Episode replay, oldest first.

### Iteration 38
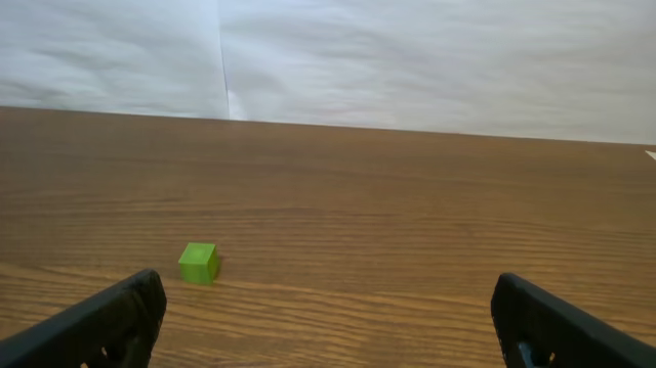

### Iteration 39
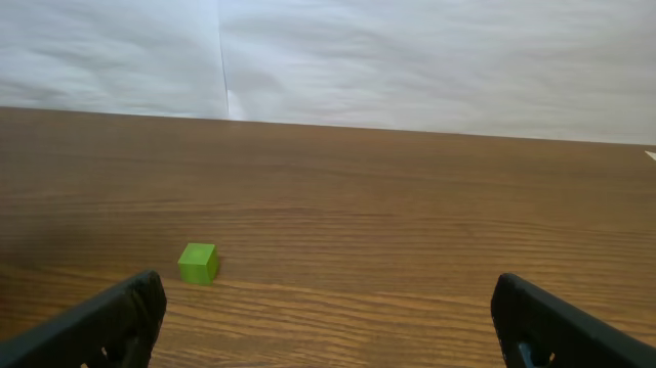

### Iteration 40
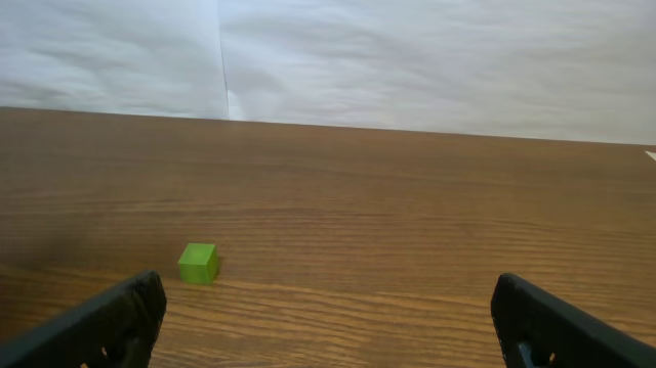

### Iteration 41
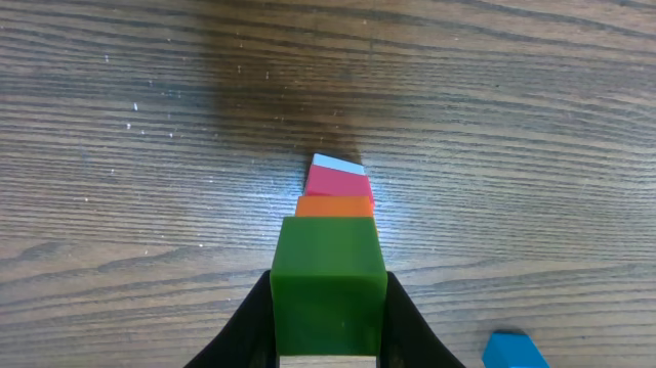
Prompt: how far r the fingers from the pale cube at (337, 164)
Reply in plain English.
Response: The pale cube at (337, 164) is 3.1 inches away.

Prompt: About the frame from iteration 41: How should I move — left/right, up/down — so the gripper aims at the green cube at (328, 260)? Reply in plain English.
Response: Translate 0.0 inches to the right and 0.7 inches up.

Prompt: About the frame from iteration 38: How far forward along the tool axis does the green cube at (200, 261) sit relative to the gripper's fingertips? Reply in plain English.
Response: Roughly 6.3 inches.

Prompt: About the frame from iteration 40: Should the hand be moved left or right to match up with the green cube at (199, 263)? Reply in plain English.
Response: The answer is left.

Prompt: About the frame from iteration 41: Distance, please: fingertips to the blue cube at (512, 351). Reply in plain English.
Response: That's about 6.9 inches.

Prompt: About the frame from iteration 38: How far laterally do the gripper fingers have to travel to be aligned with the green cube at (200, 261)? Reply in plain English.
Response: 4.6 inches to the left, approximately.

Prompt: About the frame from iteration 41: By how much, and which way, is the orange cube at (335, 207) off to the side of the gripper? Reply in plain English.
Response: Approximately 0.1 inches to the right.

